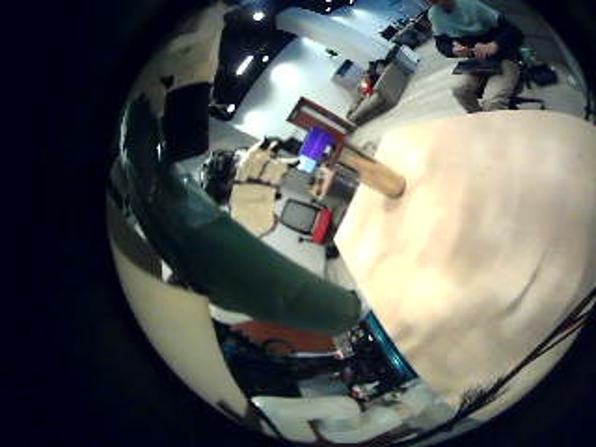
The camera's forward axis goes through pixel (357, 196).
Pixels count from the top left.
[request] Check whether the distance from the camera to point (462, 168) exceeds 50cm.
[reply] no
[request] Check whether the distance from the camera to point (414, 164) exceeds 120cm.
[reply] no
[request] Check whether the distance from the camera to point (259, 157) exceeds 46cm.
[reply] no
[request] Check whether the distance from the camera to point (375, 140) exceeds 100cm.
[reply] yes
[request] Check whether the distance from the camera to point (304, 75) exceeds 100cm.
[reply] yes
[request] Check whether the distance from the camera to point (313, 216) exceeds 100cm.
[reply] yes
